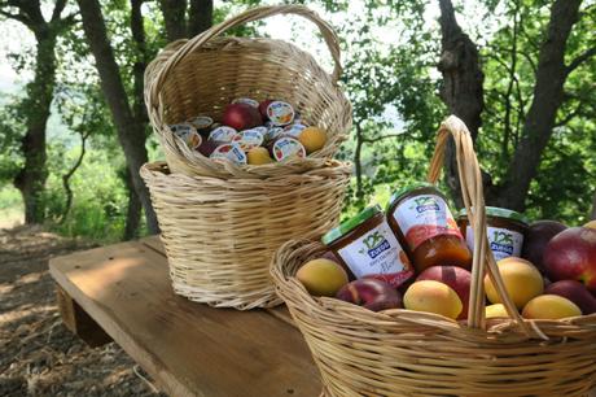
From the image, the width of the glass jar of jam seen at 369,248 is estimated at 6.5 cm.
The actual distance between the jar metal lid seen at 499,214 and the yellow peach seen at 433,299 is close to 18.6 cm.
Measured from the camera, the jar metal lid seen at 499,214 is 91.3 cm away.
